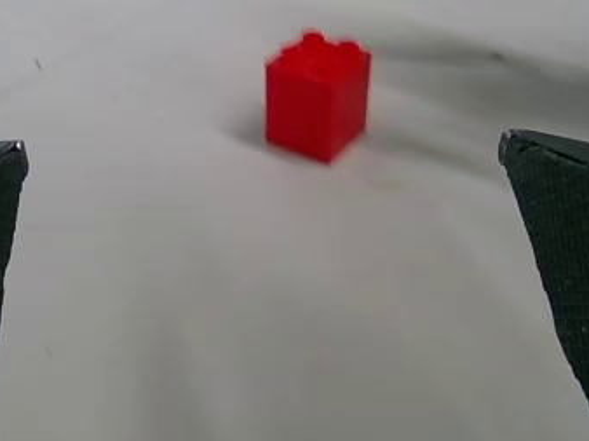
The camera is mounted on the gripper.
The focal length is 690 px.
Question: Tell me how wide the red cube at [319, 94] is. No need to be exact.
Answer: About 0.04 m across.

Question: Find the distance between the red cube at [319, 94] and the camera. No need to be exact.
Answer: It's 0.25 m away.

